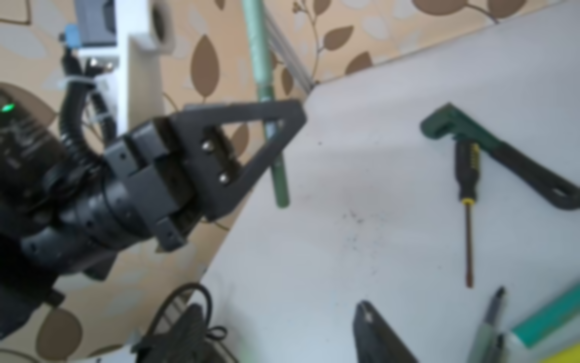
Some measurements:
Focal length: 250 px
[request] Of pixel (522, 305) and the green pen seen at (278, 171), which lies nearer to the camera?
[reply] Comparing pixel (522, 305) with the green pen seen at (278, 171), the nearer to the camera is the green pen seen at (278, 171).
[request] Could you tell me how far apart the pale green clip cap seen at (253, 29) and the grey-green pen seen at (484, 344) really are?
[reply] Going straight from the pale green clip cap seen at (253, 29) to the grey-green pen seen at (484, 344) covers 32.3 cm.
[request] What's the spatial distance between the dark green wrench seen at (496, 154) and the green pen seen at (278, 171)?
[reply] The 3D distance between the dark green wrench seen at (496, 154) and the green pen seen at (278, 171) comes to 32.3 cm.
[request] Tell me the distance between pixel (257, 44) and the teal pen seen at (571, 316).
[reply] The distance of pixel (257, 44) from the teal pen seen at (571, 316) is about 33.3 cm.
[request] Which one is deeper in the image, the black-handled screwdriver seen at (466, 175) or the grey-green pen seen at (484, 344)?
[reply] Seen from the camera, of the grey-green pen seen at (484, 344) and the black-handled screwdriver seen at (466, 175) the further one is the black-handled screwdriver.
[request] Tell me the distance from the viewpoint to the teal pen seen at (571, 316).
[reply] The camera sees the teal pen seen at (571, 316) at a depth of 23.5 cm.
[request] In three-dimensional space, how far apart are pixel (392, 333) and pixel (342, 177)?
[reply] Taking depth into account, pixel (392, 333) and pixel (342, 177) are 43.7 cm apart.
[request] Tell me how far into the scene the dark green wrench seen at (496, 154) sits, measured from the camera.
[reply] In camera coordinates, the dark green wrench seen at (496, 154) has a depth of 34.1 cm.
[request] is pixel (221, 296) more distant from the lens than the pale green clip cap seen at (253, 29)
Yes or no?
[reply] yes
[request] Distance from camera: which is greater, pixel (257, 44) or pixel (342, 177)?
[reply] In terms of distance to the camera, between pixel (257, 44) and pixel (342, 177) the larger belongs to pixel (342, 177).
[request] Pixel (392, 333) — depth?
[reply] From the look of it, pixel (392, 333) is 8.0 cm from the camera.
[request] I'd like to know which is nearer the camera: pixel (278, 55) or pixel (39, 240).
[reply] Between pixel (278, 55) and pixel (39, 240), the one that comes first in depth is pixel (39, 240).
